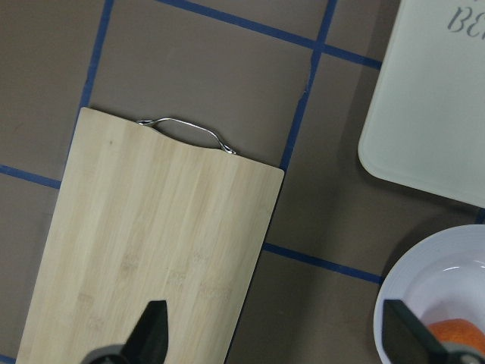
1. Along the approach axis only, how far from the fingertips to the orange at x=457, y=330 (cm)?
23.5 centimeters
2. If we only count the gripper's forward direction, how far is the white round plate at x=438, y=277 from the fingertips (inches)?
9.9 inches
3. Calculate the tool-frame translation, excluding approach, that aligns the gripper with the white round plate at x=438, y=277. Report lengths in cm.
22.0 centimeters right, 8.2 centimeters down
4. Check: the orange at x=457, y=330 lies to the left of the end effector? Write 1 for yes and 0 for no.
0
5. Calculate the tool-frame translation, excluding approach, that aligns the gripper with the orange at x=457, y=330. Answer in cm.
23.7 centimeters right, 14.1 centimeters down
